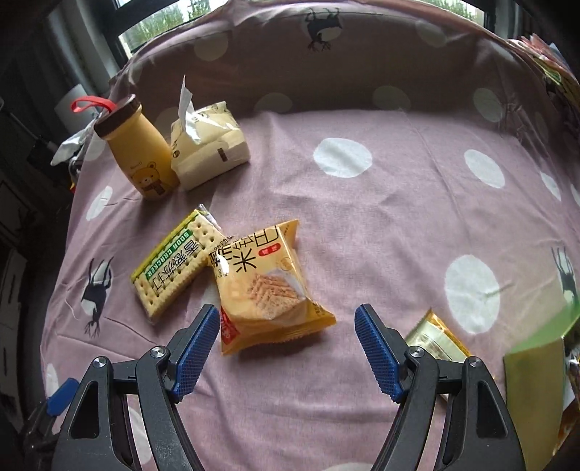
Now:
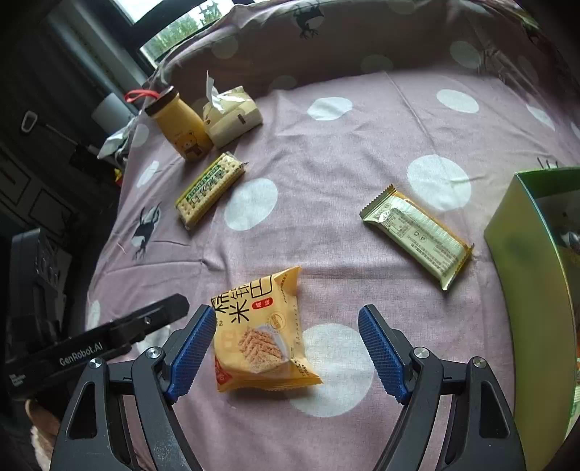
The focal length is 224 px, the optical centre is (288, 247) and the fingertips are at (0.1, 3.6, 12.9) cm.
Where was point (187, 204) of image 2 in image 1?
[148, 286]
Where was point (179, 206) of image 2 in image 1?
[136, 283]
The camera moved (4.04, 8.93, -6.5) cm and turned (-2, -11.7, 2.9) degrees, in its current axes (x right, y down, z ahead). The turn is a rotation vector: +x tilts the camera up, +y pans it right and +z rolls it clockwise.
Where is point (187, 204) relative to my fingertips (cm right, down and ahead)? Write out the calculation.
Same point in image 1: (148, 286)
Lens distortion: too large to triangulate
Estimated depth ≈ 26.2 cm
Right of the camera ≈ -12.9 cm
Down from the camera ≈ -5.5 cm
From the fingertips = (right, down, depth) − fingertips = (-12.9, -5.5, 26.2) − (0.1, 3.6, 12.9) = (-13.0, -9.1, 13.3) cm
Between the fingers? no
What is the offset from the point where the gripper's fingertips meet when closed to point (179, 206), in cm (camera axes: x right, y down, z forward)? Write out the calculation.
Same point in image 1: (136, 283)
Lens distortion: too large to triangulate
Estimated depth ≈ 26.9 cm
Right of the camera ≈ -14.5 cm
Down from the camera ≈ -5.5 cm
From the fingertips = (right, down, depth) − fingertips = (-14.5, -5.5, 26.9) − (0.1, 3.6, 12.9) = (-14.6, -9.1, 14.0) cm
Between the fingers? no
